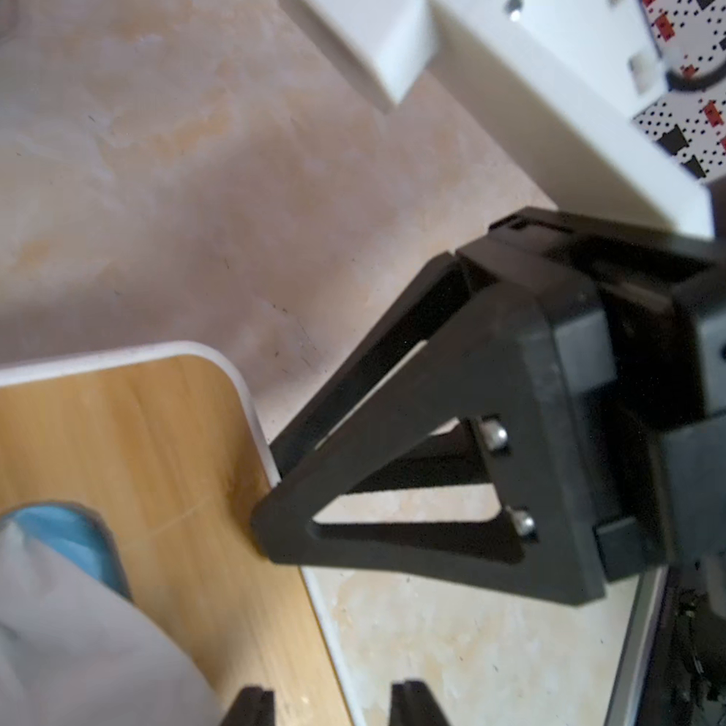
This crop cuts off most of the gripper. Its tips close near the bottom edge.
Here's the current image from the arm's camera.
To aim the arm at the white tissue sheet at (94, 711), jog it 4 centimeters to the left and 0 centimeters up.
The camera sees the white tissue sheet at a depth of 9 centimeters.
